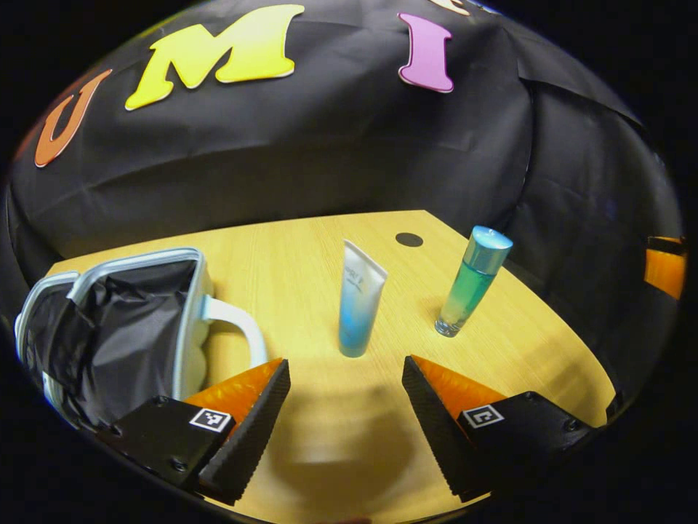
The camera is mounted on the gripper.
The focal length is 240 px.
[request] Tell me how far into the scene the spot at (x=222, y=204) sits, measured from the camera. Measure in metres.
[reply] 0.377 metres
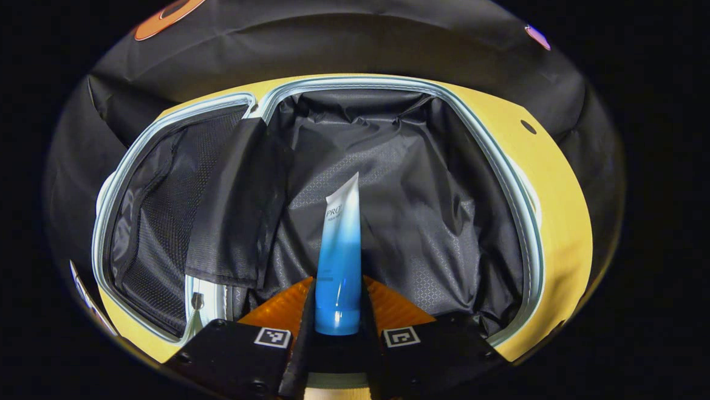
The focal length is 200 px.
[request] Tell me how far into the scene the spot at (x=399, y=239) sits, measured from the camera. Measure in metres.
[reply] 0.159 metres
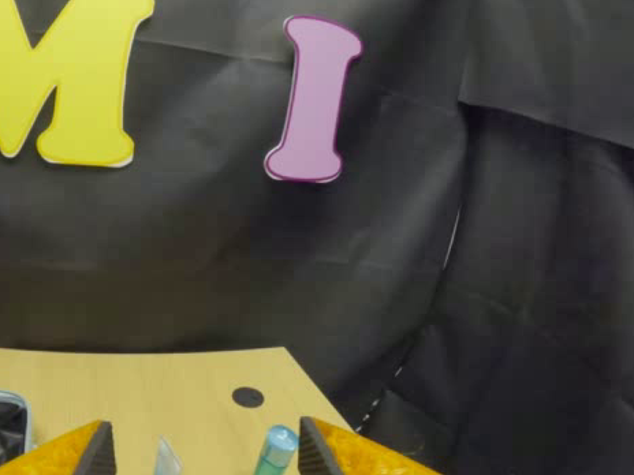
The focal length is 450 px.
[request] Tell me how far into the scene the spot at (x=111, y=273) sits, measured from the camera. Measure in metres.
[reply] 0.684 metres
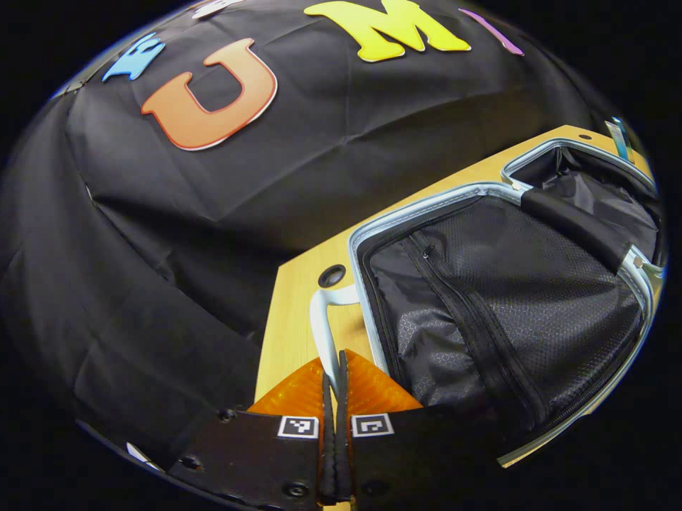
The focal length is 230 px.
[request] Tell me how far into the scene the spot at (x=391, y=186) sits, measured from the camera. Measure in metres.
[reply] 0.415 metres
